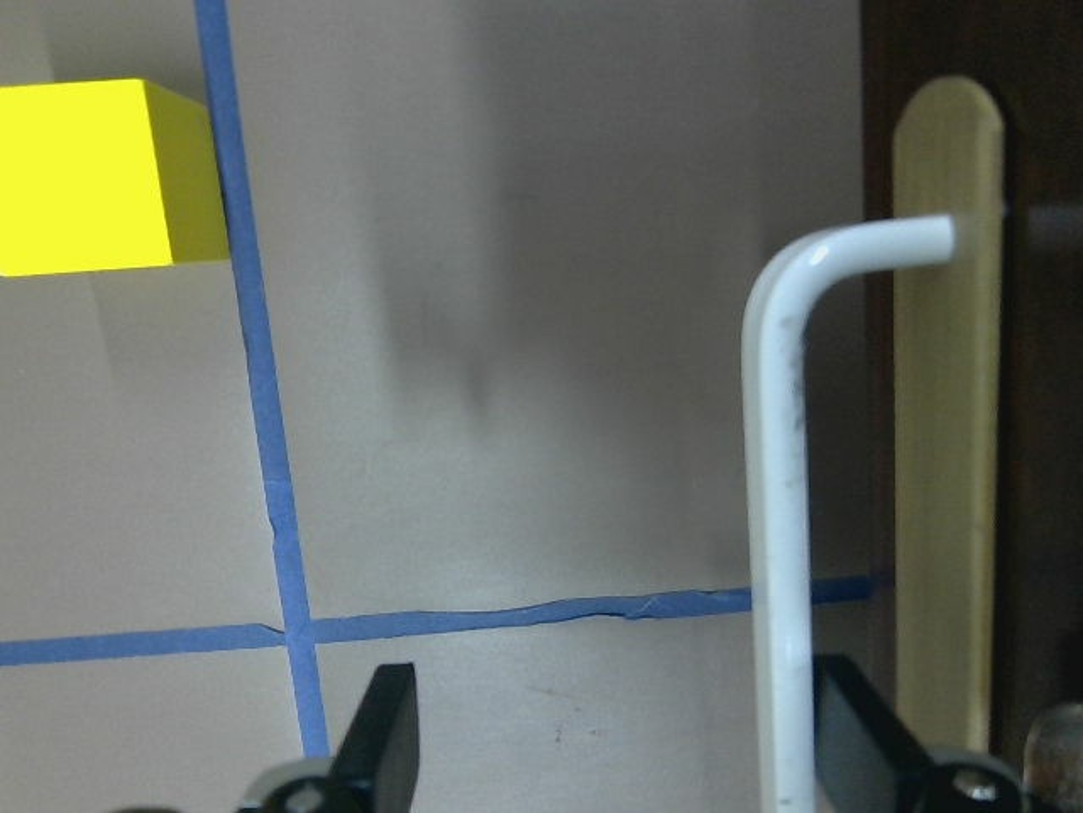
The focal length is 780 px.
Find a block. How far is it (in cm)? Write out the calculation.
Position in the image: (107, 160)
Endpoints: (101, 80), (114, 267)
Apparent size = sqrt((114 - 101)^2 + (267 - 80)^2) = 187 px
Real size ≈ 5.1 cm
Depth = focal length * real size / apparent size = 780 * 5.1 / 187 = 21.3 cm
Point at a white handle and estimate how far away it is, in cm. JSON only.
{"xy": [824, 258], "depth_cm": 13.5}
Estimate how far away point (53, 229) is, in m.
0.22
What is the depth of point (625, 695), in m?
0.31
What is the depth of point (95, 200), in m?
0.22
